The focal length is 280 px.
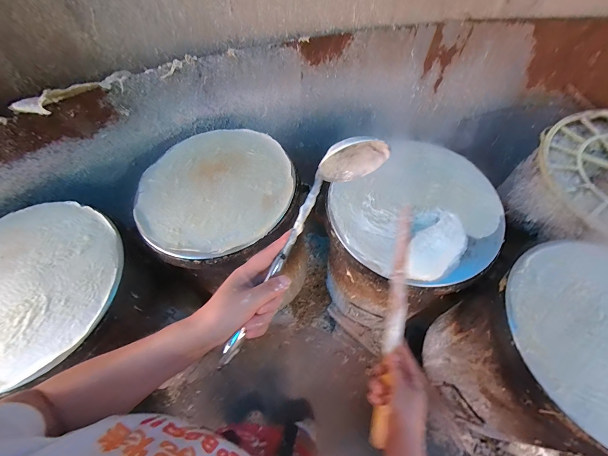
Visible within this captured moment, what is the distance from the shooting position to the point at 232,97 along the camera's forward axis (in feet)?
2.660

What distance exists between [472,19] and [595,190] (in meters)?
0.531

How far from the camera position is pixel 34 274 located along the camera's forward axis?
0.583m

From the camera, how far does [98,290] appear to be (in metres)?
0.553

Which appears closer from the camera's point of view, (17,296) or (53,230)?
(17,296)

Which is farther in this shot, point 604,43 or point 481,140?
point 481,140

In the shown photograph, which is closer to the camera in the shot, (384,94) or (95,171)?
(95,171)

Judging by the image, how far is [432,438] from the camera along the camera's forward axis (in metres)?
1.116

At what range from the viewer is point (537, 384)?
0.464 meters

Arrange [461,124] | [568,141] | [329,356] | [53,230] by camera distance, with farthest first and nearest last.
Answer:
[329,356], [461,124], [568,141], [53,230]

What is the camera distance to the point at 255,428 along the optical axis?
27.03 inches

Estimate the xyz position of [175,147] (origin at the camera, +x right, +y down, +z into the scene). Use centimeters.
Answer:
(-33.6, -21.0, 73.7)

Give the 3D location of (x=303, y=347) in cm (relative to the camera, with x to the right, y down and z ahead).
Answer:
(-0.5, 55.9, 131.8)

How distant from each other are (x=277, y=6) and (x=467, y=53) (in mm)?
551

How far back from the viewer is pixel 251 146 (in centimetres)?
71.3

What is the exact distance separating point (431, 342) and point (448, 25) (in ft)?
3.015

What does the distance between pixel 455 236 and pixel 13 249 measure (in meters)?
0.943

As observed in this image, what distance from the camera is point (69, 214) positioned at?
25.05 inches

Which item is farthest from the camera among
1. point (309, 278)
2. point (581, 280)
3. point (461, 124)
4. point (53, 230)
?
point (309, 278)

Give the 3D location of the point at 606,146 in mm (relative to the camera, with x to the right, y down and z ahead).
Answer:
(821, -220, 766)

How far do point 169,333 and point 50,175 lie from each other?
0.735 meters

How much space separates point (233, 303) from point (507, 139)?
3.760 feet

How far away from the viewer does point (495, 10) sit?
0.735 metres
